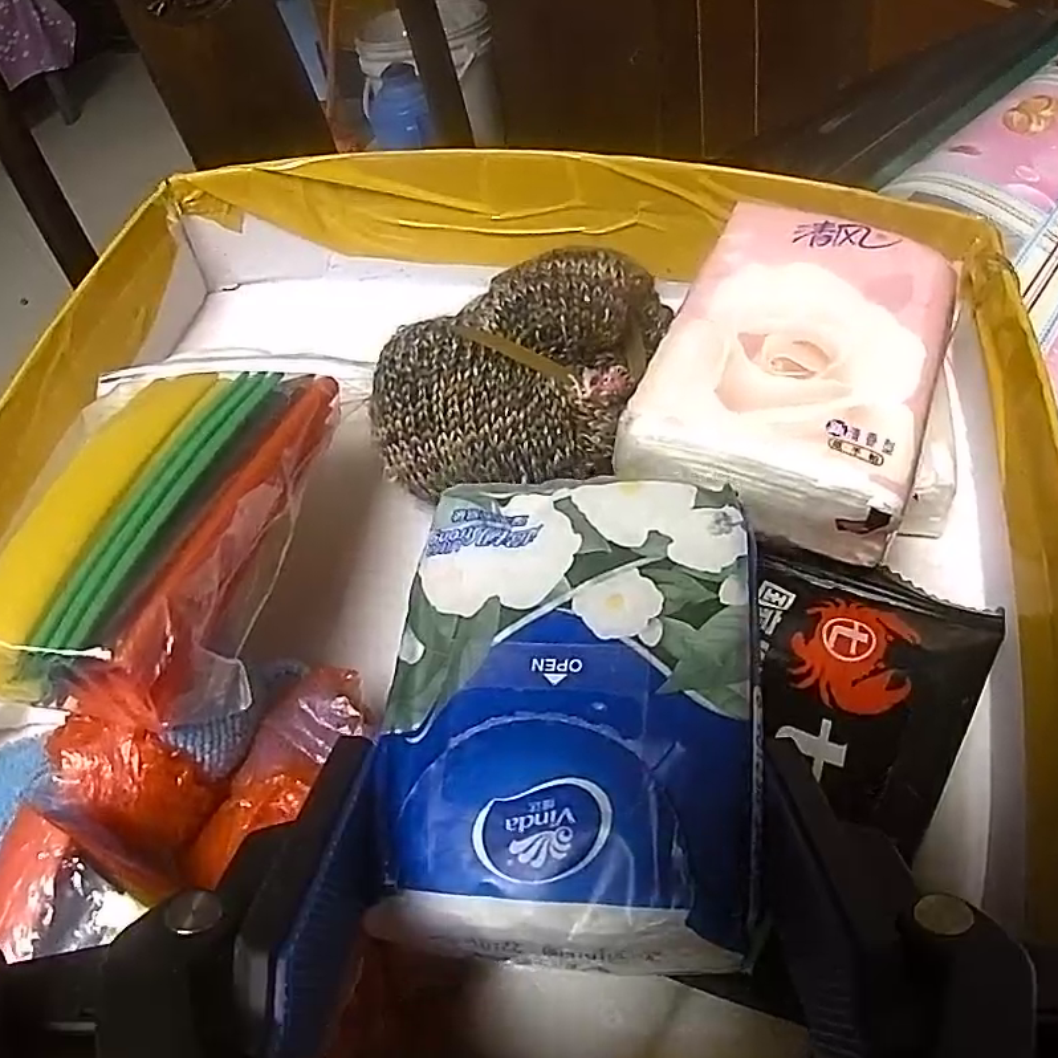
- grip width for the blue tissue pack seen at column 562, row 753: 0.051 m
- deeper of the pink tissue pack seen at column 790, row 383 and the blue tissue pack seen at column 562, row 753: the pink tissue pack
